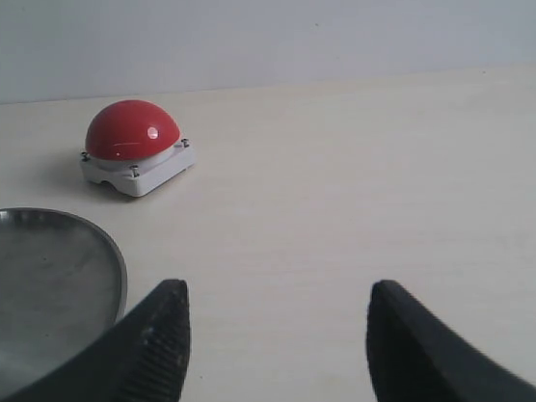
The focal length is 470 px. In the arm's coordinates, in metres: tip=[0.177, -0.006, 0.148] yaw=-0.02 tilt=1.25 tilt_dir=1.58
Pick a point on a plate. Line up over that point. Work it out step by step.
Plate: pixel (28, 278)
Spot straight below the gripper: below the image
Offset right in the image ≈ -0.200 m
Offset up in the image ≈ 0.166 m
Image right, in the arm's axes = (cos(yaw), sin(yaw)) = (cos(-0.02), sin(-0.02)) = (1.000, -0.020)
Image up, in the arm's axes = (-sin(yaw), cos(yaw)) = (0.020, 1.000)
Move = offset right · image right + offset up · image up = -0.200 · (1.000, -0.020) + 0.166 · (0.020, 1.000) = (-0.197, 0.170) m
Target = tip + move = (0.177, -0.006) + (-0.197, 0.170) = (-0.020, 0.164) m
Distance to move = √((-0.197)² + 0.170²) = 0.260 m
Lined up before moving (within 0.02 m)? 0.260 ≥ 0.02, so no
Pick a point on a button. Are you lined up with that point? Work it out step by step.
Button: pixel (132, 131)
Spot straight below the gripper: below the image
Offset right in the image ≈ -0.138 m
Offset up in the image ≈ 0.290 m
Image right, in the arm's axes = (cos(yaw), sin(yaw)) = (cos(-0.02), sin(-0.02)) = (1.000, -0.020)
Image up, in the arm's axes = (-sin(yaw), cos(yaw)) = (0.020, 1.000)
Move = offset right · image right + offset up · image up = -0.138 · (1.000, -0.020) + 0.290 · (0.020, 1.000) = (-0.132, 0.293) m
Target = tip + move = (0.177, -0.006) + (-0.132, 0.293) = (0.045, 0.287) m
Distance to move = √((-0.132)² + 0.293²) = 0.321 m
Lined up (within 0.02 m)? 0.321 ≥ 0.02, so no
